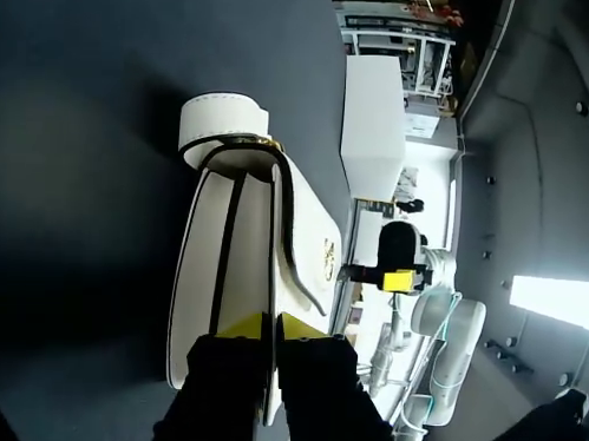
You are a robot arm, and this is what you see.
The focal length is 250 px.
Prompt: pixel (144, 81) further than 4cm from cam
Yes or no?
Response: Yes.

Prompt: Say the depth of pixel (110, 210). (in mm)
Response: 76

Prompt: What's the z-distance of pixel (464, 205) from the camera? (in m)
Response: 4.319

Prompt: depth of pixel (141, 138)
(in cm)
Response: 8.5

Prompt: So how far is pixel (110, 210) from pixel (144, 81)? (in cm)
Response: 5.6

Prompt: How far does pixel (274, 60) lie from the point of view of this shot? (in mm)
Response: 188

